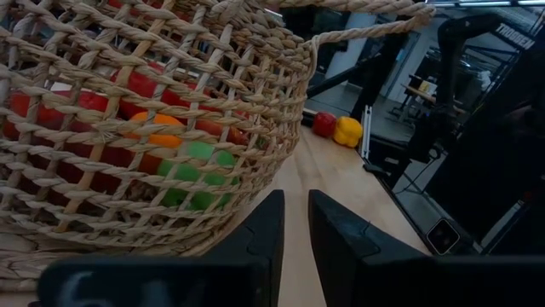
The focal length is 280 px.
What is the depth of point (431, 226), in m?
0.439
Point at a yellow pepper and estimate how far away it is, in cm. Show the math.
Position in the image: (349, 129)
Edges: (335, 128), (361, 135)
Span in pixels = √((361 - 335)² + (135 - 128)²) = 27 px
True span ≈ 6.6 cm
Depth = focal length × true span / span in pixels = 280 × 6.6 / 27 = 68.4 cm
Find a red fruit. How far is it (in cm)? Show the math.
Position in the image: (324, 124)
Edges: (313, 121), (335, 127)
Span in pixels = √((335 - 313)² + (127 - 121)²) = 23 px
True span ≈ 5.6 cm
Depth = focal length × true span / span in pixels = 280 × 5.6 / 23 = 68.2 cm
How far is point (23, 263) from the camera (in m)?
0.192
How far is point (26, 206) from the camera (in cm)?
19.3
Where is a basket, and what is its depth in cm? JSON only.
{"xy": [154, 85], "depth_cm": 18.9}
